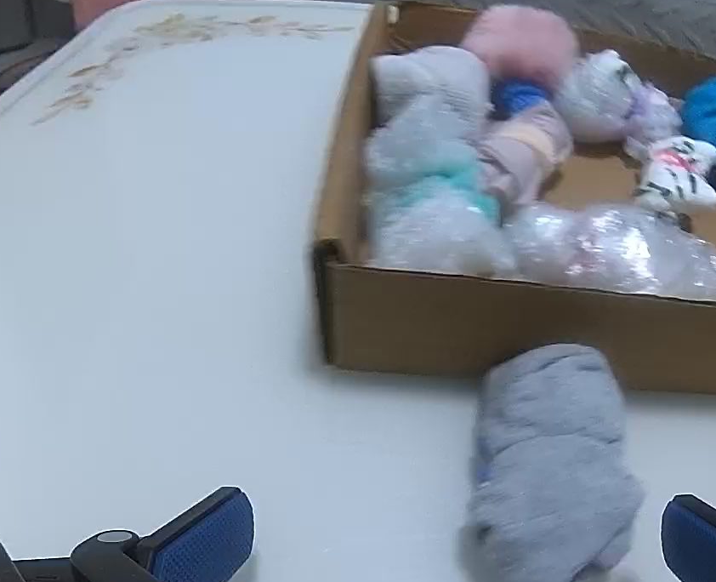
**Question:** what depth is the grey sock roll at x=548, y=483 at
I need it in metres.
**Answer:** around 0.14 metres

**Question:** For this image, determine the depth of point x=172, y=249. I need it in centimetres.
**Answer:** around 26 centimetres

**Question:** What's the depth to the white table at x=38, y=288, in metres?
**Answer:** around 0.24 metres

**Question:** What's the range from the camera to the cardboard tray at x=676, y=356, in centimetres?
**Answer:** around 19 centimetres

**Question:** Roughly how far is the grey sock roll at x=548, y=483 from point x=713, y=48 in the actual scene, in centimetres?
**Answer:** around 116 centimetres

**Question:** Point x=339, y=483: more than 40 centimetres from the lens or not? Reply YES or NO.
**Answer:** NO

